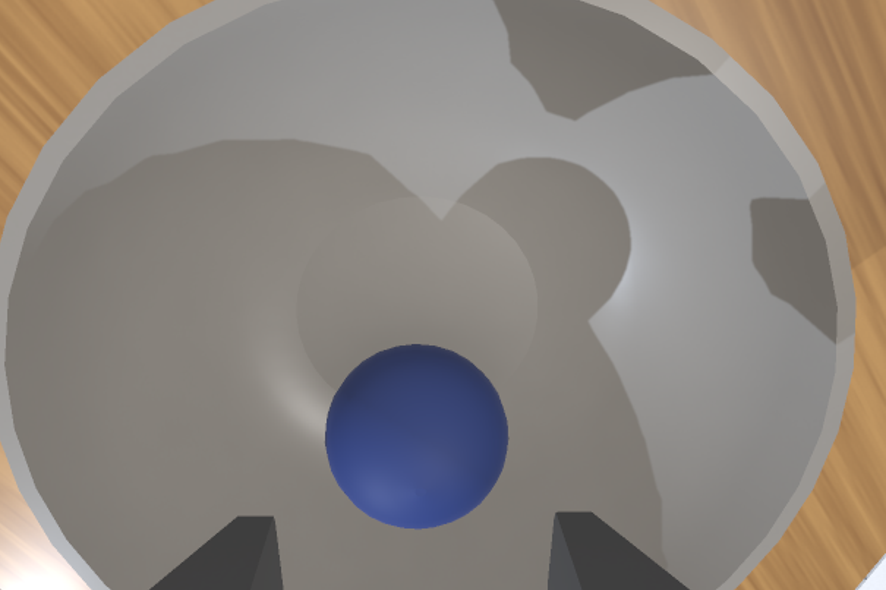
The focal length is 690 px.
Prompt: From fingertips to the bowl at pixel (448, 223), what's the distance in centimeters? Reply in plain English.
Response: Distance from the fingertips to the bowl at pixel (448, 223): 7 centimeters.

Prompt: Is the robot's tool lined up with the spot at (223, 72), allowing 4.4 centimeters of error?
Response: No.

Prompt: How should the TCP move vertically in its camera image, up or down, to point straight at the spot at (207, 21)? Use a full sentence.
Response: In the camera picture, the jaws need to travel toward the spot at (207, 21) by going up.

Prompt: From the wrist camera view, how far is the spot at (170, 43) from the fingertips in centimeters? Use a full sentence.
Response: Distance from the claw tips to the spot at (170, 43) is estimated at 8 centimeters.

Prompt: If the end effector travels 1 centimeter straight along where it's pointed, does it stop short of the ball at pixel (416, 437)?
Response: Yes.

Prompt: Would a move to the left bring the gripper in line with the spot at (207, 21)?
Response: Yes.

